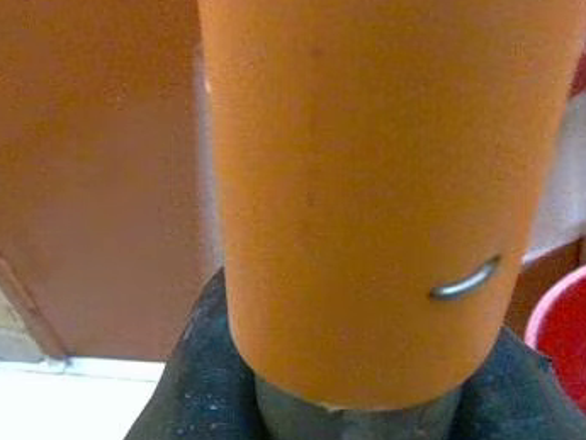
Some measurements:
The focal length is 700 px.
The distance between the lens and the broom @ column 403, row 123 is fifty-four millimetres.
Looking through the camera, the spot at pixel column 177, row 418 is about sixty-three millimetres away.
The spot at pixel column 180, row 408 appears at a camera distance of sixty-four millimetres.
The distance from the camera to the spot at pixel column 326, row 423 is sixty-one millimetres.
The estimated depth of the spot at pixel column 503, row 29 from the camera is fifty-one millimetres.
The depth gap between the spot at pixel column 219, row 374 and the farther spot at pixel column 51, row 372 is nine hundred ninety-seven millimetres.
